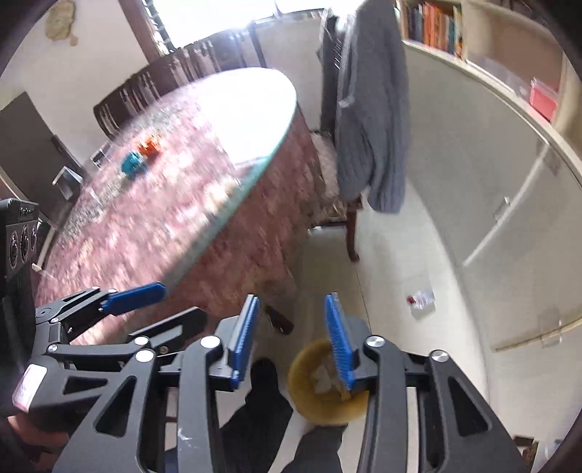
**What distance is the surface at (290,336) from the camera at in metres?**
0.893

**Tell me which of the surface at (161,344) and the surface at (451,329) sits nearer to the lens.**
surface at (161,344)

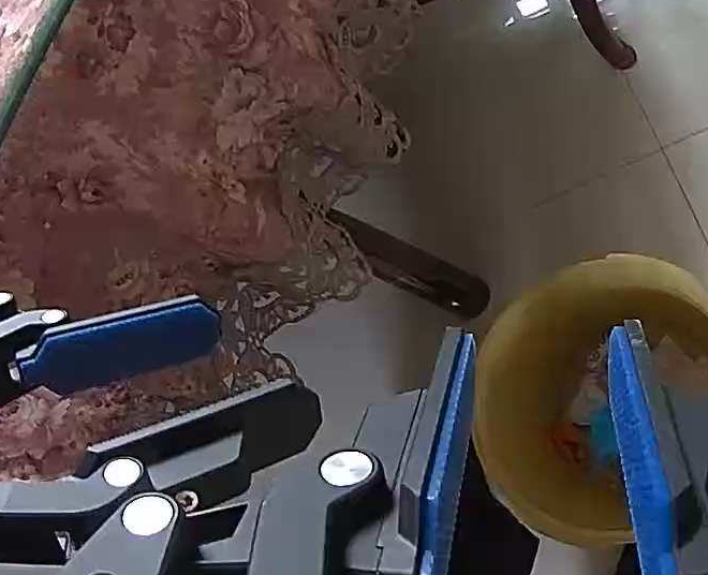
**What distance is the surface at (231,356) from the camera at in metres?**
0.485

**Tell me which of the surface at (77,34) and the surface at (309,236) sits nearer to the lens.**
surface at (77,34)

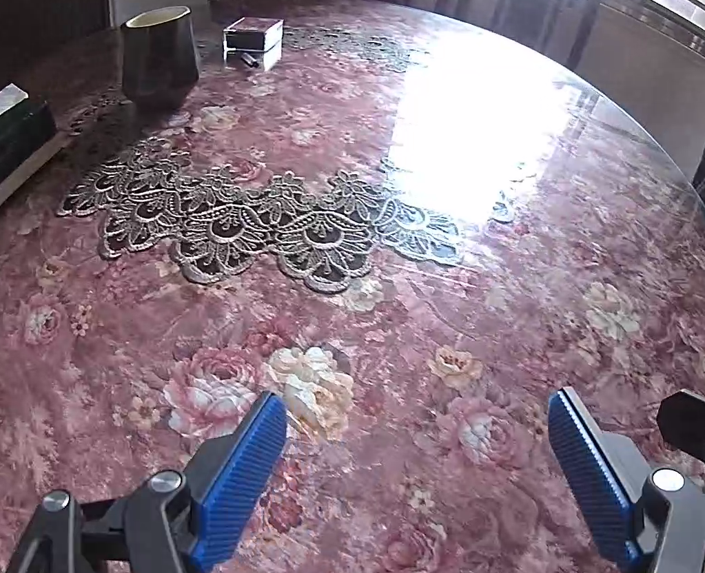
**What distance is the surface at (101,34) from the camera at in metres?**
0.640

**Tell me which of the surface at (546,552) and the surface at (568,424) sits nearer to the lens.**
surface at (568,424)

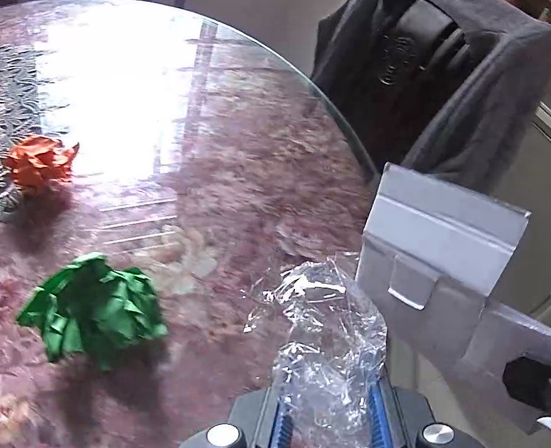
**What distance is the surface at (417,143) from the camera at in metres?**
0.471

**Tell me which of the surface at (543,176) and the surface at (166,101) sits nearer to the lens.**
surface at (166,101)

